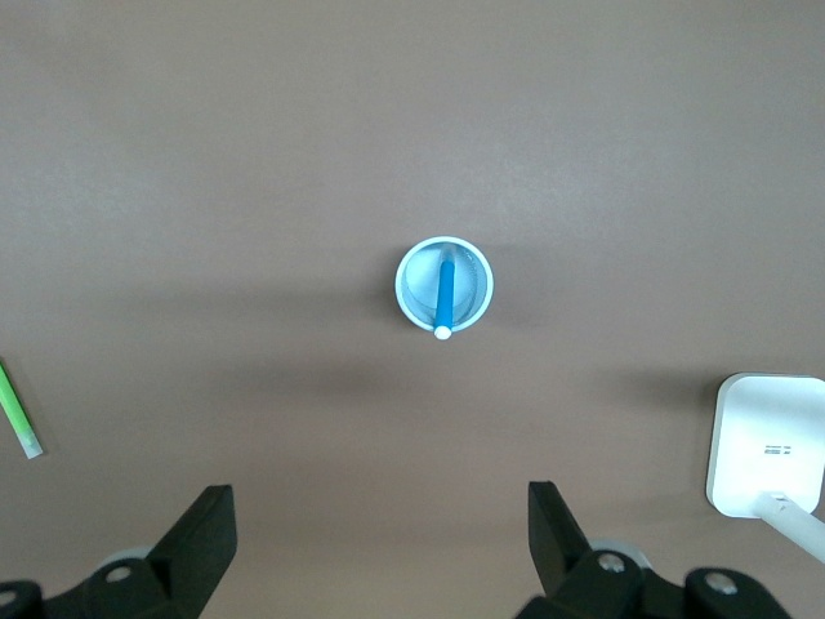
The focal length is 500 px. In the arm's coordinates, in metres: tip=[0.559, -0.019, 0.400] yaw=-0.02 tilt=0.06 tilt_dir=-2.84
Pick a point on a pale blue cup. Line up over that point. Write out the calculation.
Pale blue cup: pixel (442, 283)
Spot straight below the gripper: (424, 316)
Error right in the picture ≈ 0.021 m
Error up in the picture ≈ 0.042 m
Picture right, in the arm's axes = (cos(yaw), sin(yaw)) = (cos(-0.02), sin(-0.02)) = (1.000, -0.020)
Picture up, in the arm's axes = (-sin(yaw), cos(yaw)) = (0.020, 1.000)
Move = error right × picture right + error up × picture up = 0.021 × (1.000, -0.020) + 0.042 × (0.020, 1.000) = (0.022, 0.042) m
Goal = tip + move = (0.559, -0.019) + (0.022, 0.042) = (0.581, 0.023) m
Length of the move = √(0.022² + 0.042²) = 0.047 m
Lined up already (within 0.02 m)? 0.047 ≥ 0.02, so no
